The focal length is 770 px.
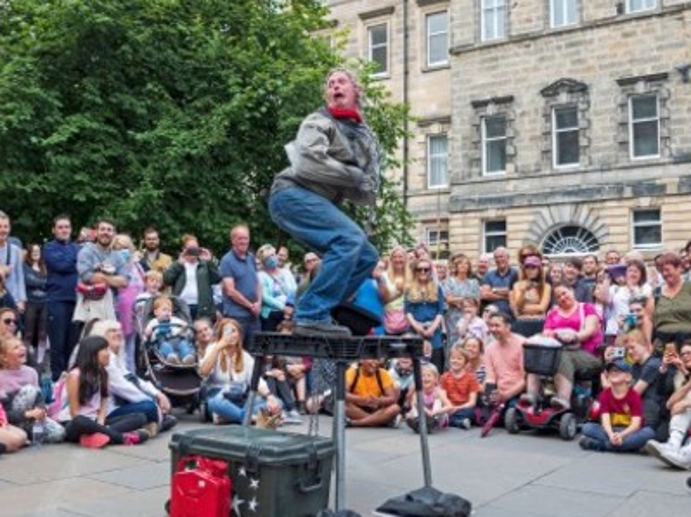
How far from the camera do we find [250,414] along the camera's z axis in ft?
15.9

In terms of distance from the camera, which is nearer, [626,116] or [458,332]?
[458,332]

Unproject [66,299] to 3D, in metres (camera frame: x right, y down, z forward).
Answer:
(-3.51, 0.52, 9.56)

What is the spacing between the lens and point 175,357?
9172 millimetres

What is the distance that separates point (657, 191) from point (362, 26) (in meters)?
16.1

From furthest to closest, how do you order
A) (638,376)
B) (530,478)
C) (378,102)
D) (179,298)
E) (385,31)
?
(385,31), (378,102), (179,298), (638,376), (530,478)

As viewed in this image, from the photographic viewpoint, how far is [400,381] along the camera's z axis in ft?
31.6

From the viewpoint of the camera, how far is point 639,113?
27227 millimetres

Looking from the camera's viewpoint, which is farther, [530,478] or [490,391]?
[490,391]

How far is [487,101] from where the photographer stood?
30051mm

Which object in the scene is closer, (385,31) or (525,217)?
(525,217)

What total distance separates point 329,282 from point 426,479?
1.48 metres

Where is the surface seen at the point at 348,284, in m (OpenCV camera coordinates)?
(0.02, 0.16, 4.72)

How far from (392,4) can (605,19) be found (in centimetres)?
1064

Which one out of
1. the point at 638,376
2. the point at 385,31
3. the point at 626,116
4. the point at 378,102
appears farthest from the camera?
the point at 385,31

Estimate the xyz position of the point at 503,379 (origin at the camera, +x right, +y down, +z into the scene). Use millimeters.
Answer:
(1886, 1456, 9222)

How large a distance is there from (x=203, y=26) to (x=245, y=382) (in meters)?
11.9

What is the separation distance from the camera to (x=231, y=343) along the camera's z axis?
29.2ft

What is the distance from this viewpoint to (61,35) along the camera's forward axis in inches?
650

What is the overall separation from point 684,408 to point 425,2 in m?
29.6

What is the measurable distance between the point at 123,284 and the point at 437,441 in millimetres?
4206

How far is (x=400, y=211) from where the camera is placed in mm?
20740

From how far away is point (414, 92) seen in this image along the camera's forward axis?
112ft
